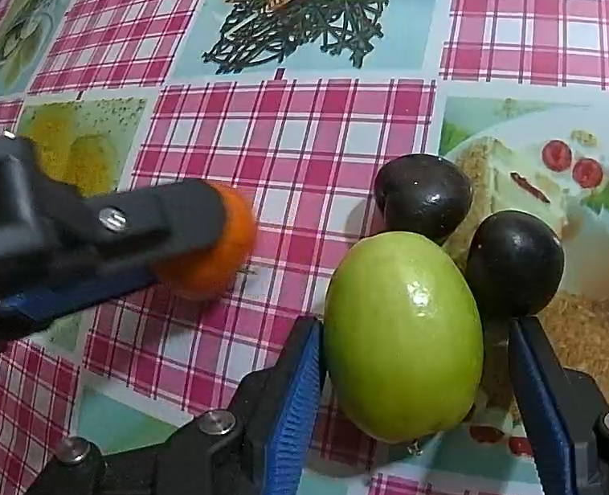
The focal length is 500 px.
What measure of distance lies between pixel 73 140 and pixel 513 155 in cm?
19.8

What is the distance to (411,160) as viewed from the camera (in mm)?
127

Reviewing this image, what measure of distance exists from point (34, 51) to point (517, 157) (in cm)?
29.5

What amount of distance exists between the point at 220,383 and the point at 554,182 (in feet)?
0.393

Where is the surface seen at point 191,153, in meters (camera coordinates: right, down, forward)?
(-0.044, -0.035, 0.184)

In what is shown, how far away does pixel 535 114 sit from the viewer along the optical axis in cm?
13.2

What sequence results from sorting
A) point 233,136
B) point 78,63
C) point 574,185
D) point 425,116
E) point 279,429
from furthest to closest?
point 78,63
point 233,136
point 425,116
point 574,185
point 279,429

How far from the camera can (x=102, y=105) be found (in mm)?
217

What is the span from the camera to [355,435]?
13.3 cm

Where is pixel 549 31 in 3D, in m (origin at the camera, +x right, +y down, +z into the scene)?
(0.079, -0.071, 0.137)

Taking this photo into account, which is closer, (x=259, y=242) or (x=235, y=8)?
(x=259, y=242)

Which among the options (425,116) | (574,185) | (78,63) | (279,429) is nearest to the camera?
(279,429)

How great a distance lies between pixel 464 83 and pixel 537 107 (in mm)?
25

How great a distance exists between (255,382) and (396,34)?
0.413 feet

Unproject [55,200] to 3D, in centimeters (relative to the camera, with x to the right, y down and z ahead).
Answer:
(-5.0, -0.8, 8.9)

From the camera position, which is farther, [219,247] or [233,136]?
[233,136]

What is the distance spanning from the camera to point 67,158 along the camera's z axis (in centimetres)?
21.9

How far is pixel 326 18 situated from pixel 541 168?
10.1 centimetres

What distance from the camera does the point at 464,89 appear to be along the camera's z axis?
144 mm

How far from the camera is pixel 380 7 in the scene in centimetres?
16.6

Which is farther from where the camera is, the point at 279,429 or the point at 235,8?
the point at 235,8

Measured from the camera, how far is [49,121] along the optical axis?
23.5 centimetres

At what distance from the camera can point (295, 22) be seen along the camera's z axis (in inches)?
7.10
